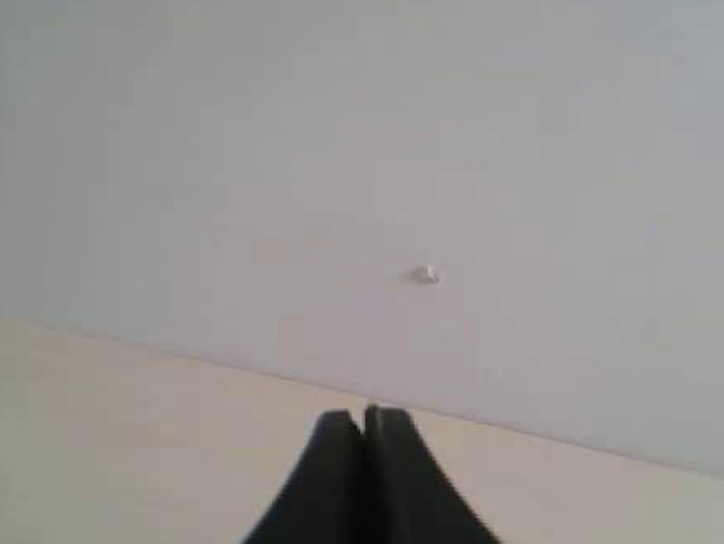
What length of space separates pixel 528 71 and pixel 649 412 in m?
0.326

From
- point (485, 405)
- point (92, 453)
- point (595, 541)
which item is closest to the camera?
point (92, 453)

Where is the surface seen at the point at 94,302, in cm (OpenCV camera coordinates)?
(-22.1, 2.5, 66.7)

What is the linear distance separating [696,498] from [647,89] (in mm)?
363

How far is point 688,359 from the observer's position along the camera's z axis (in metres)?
0.708

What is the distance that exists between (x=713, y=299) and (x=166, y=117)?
473mm

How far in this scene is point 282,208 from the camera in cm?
64.4

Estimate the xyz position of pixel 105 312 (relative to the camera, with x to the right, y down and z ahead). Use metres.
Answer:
(-0.213, 0.033, 0.670)

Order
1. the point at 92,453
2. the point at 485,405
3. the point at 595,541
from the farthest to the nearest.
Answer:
the point at 485,405, the point at 595,541, the point at 92,453

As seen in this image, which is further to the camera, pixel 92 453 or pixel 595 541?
pixel 595 541

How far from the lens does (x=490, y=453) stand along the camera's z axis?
27.20 inches

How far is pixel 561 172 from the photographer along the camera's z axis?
2.106ft

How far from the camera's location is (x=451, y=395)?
0.712m

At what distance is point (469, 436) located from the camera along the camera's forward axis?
70.5 centimetres

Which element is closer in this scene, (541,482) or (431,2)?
(431,2)

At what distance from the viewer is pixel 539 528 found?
601 millimetres

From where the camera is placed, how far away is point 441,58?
23.82 inches

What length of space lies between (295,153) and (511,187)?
0.573ft

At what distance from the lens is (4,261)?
0.651 meters

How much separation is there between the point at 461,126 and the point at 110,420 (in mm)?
339

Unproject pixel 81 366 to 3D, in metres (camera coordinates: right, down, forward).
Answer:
(-0.219, 0.073, 0.630)

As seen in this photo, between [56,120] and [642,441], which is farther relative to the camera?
[642,441]

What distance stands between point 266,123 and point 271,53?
2.09 inches
